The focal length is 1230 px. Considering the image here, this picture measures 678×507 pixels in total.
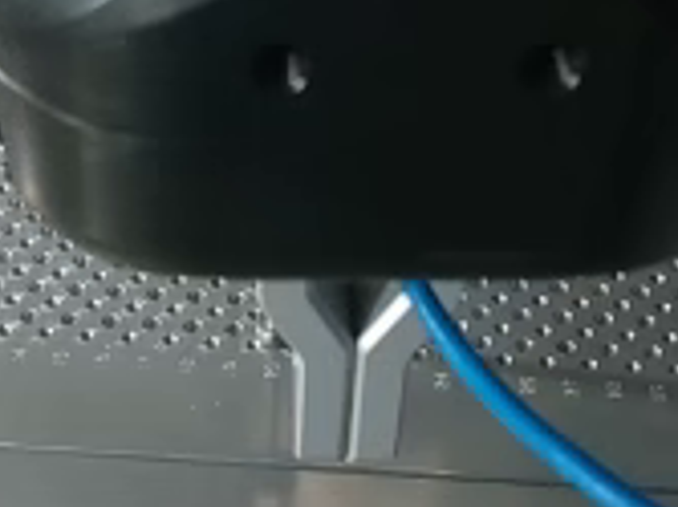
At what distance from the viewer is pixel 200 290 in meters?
0.610

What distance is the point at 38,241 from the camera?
2.061 ft

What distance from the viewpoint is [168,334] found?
1.928 feet

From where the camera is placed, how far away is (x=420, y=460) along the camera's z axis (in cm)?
54.4

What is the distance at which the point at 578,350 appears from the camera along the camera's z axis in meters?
0.597

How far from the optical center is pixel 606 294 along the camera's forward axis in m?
0.627

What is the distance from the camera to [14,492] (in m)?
0.516

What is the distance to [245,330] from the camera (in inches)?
23.33

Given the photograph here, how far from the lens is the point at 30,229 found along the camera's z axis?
633mm
